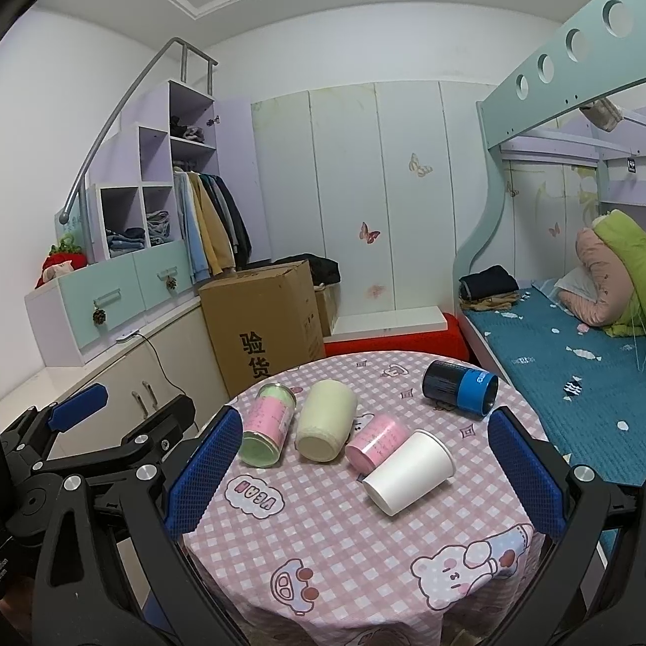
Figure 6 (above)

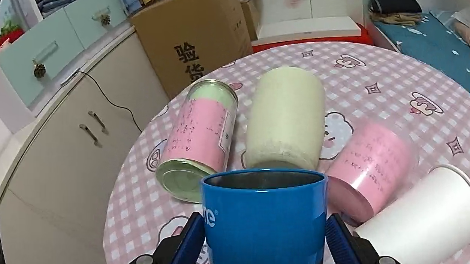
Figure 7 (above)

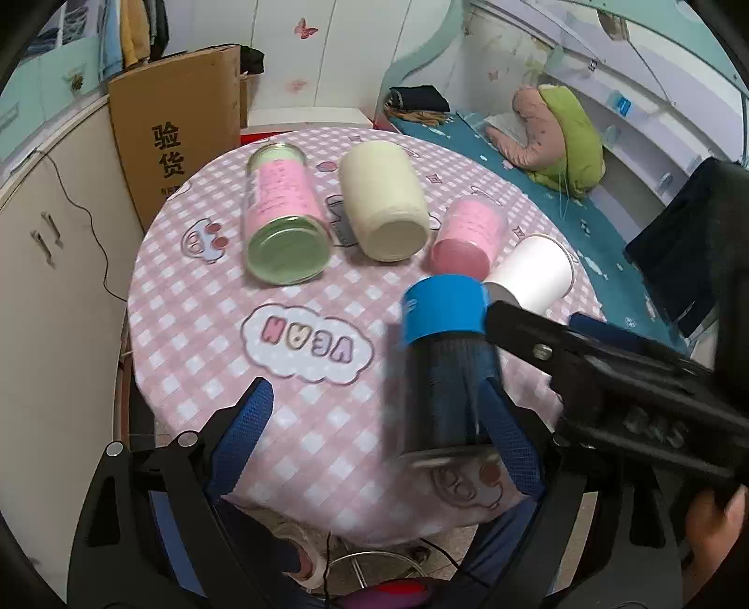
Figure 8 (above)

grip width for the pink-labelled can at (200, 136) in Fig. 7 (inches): 2.5
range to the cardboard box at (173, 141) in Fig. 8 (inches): 27.0
